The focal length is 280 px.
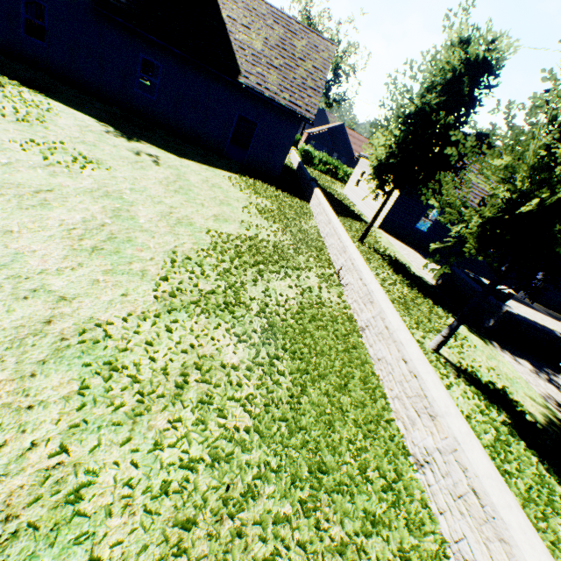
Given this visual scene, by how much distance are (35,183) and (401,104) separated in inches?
424

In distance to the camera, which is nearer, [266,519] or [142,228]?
[266,519]

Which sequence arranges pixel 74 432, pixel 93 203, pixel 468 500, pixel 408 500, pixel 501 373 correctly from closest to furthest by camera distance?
1. pixel 74 432
2. pixel 468 500
3. pixel 408 500
4. pixel 93 203
5. pixel 501 373

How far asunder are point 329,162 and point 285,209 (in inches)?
981

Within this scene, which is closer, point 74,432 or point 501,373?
point 74,432

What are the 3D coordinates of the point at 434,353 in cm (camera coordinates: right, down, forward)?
(348, 166, 635)

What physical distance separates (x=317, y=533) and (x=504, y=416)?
5.02m

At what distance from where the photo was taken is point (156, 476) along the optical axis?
2273 millimetres

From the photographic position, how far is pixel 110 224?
196 inches

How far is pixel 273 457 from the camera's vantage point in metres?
2.82

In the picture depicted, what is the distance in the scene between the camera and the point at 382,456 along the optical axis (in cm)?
332

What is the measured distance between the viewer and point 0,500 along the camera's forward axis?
182 centimetres

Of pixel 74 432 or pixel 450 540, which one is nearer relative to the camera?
pixel 74 432

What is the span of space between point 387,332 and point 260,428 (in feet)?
9.27

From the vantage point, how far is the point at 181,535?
80.7 inches

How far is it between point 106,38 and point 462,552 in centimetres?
1956

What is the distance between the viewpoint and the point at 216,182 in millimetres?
10242

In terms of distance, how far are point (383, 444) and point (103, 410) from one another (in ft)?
10.4

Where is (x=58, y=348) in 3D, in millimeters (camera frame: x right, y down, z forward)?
(-2205, 674, 2783)

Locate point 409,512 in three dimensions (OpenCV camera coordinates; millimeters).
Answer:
(1343, 2409, 2914)

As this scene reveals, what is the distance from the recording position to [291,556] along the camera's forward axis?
2227mm

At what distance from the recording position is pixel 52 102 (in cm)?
955

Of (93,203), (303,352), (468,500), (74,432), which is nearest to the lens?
(74,432)
